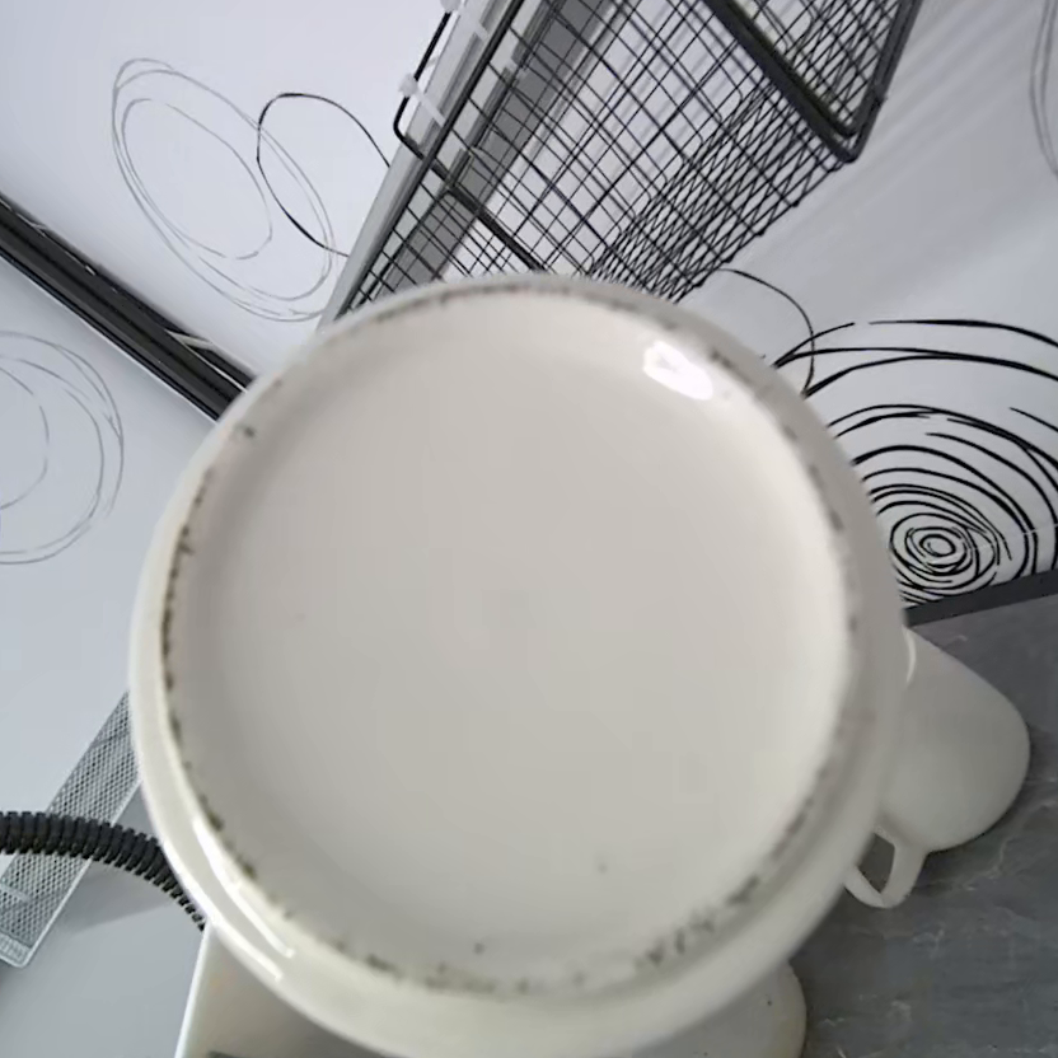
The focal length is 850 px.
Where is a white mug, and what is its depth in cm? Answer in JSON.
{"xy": [523, 651], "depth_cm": 7.2}
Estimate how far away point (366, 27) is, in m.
0.470
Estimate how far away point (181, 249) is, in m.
0.720
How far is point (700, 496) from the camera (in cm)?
7.4
